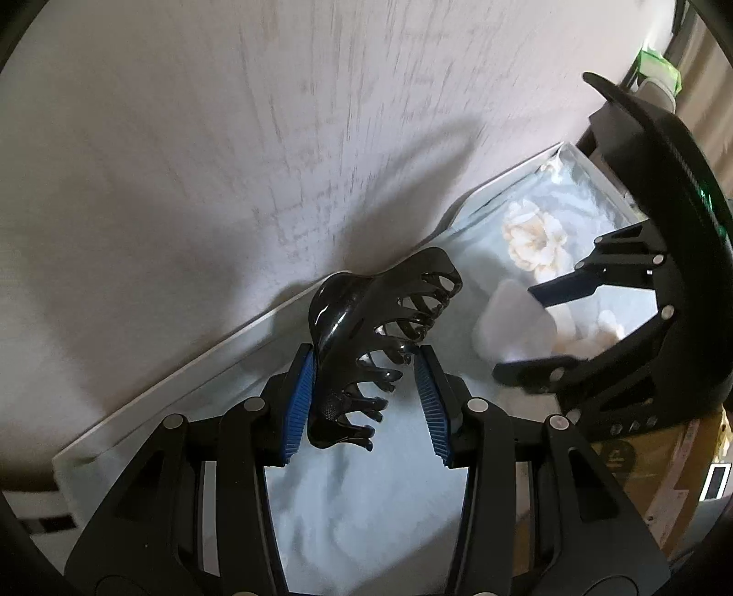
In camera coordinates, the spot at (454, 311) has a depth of 0.18 m.
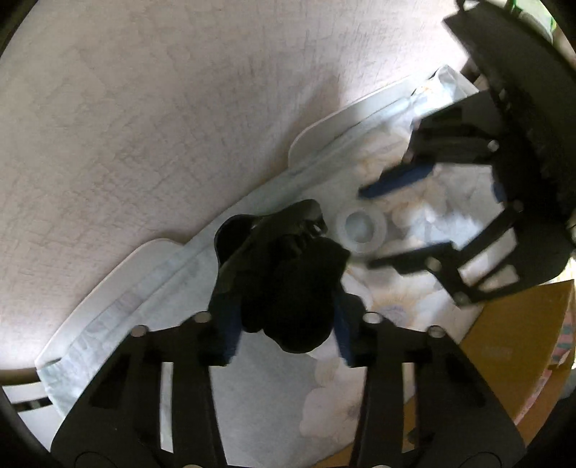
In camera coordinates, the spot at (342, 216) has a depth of 0.16 m.
